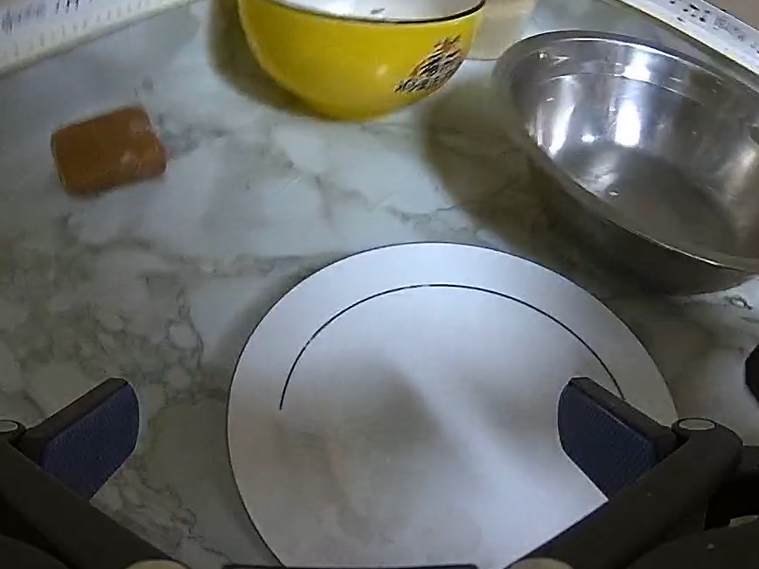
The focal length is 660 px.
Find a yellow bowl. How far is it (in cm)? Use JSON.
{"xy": [358, 22], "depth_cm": 27.1}
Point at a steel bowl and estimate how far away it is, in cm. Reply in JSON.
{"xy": [664, 162], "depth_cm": 33.9}
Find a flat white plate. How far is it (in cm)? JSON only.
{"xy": [428, 398], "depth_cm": 22.0}
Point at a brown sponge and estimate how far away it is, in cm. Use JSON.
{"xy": [108, 150], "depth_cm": 29.0}
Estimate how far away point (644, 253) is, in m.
0.238
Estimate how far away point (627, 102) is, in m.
0.343
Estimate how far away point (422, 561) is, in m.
0.177
